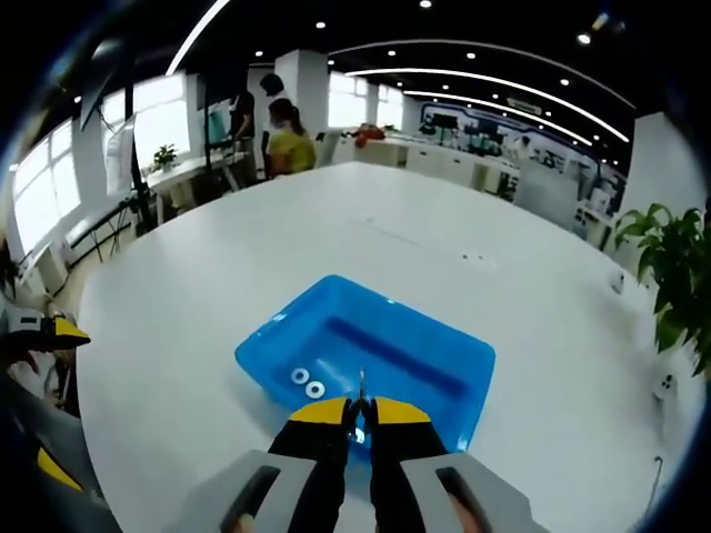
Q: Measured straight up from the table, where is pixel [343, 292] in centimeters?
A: 4.3cm.
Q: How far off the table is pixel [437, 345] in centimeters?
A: 3.4cm.
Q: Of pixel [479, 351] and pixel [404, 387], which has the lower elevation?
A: Pixel [404, 387].
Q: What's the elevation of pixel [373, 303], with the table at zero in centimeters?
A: 4.6cm.
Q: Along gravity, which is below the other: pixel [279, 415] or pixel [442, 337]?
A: Pixel [279, 415].
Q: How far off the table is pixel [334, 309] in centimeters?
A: 2.1cm.
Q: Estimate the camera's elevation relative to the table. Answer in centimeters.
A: 18.9cm.
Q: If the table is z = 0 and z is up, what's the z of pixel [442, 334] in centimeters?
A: 4.7cm.
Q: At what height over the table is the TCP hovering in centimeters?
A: 6.2cm.
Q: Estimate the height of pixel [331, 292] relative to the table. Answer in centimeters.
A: 4.1cm.
